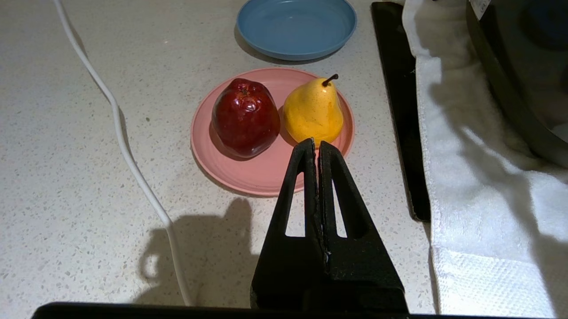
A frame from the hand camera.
1. After spinning the image half a turn, is the white cloth seen at <498, 191> on the right-hand side? Return JSON.
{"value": "no"}
2. Taking x to grow rightward, would the offset dx = x_object - x_centre for the white cloth seen at <498, 191> be positive or negative? Return JSON.
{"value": "positive"}
